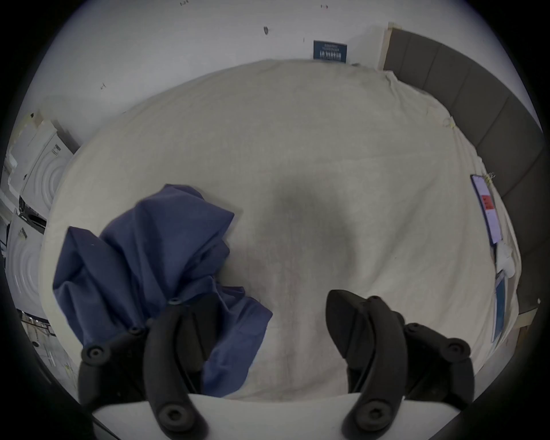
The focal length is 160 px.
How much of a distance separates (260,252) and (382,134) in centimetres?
27.5

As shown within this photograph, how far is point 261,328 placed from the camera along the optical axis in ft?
0.322

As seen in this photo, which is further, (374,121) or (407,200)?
(374,121)

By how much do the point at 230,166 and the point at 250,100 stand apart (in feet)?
0.681

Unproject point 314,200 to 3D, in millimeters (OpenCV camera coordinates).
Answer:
(43, -22, 176)

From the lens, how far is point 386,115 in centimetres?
24.4

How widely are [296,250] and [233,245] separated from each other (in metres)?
0.063

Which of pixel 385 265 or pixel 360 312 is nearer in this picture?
pixel 360 312

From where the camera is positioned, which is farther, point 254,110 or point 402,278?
point 254,110

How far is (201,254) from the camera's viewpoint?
10.8cm

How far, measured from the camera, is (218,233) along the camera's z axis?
0.115m

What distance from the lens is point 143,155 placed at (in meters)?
0.246

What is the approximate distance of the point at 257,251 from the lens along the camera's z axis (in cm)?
15.8

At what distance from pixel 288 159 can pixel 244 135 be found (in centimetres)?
8.9

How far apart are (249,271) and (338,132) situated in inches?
9.36

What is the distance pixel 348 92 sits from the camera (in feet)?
0.961

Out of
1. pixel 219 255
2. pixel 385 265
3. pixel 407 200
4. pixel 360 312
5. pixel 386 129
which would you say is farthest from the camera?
pixel 386 129

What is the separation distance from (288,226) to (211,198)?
0.098 m

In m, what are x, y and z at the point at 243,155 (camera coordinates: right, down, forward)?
(-0.043, -0.089, 0.212)

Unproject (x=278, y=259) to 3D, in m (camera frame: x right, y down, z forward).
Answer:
(0.003, 0.038, 0.154)

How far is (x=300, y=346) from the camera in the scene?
0.395 feet

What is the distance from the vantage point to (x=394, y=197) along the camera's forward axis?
170 mm

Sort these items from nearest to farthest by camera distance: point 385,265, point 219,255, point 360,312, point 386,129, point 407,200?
point 360,312 → point 219,255 → point 385,265 → point 407,200 → point 386,129
